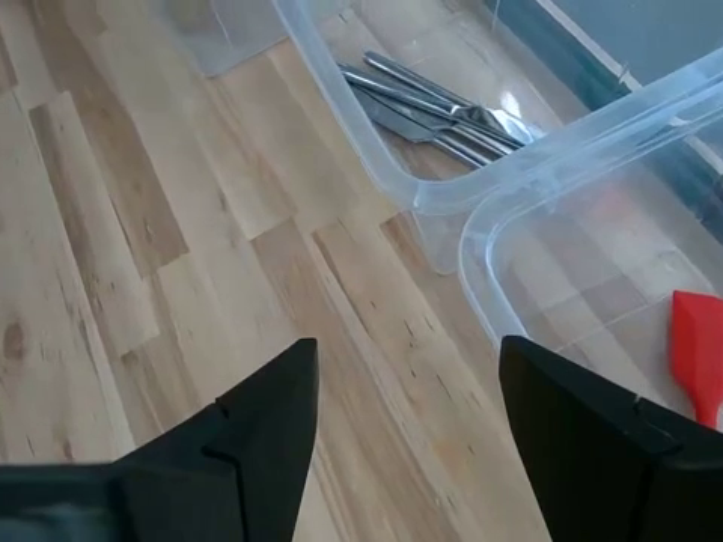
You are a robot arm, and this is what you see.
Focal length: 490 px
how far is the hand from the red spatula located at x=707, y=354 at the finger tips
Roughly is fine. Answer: 262 mm
